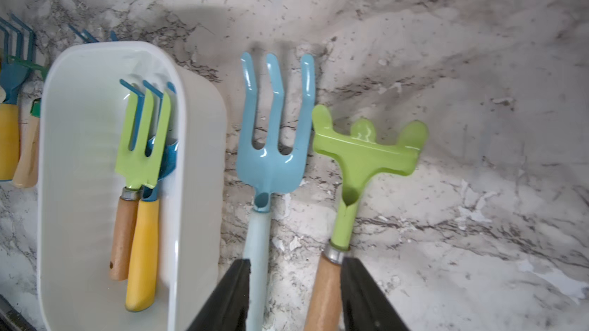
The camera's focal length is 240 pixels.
If you stood opposite the camera facing the lens, which side is the glossy white storage box at 89,321 on, left or right?
A. right
B. left
-> A
Ignoring the half of the frame that the glossy white storage box at 89,321 is in, which half remains to look at, right or left?
A. left
B. right
-> B
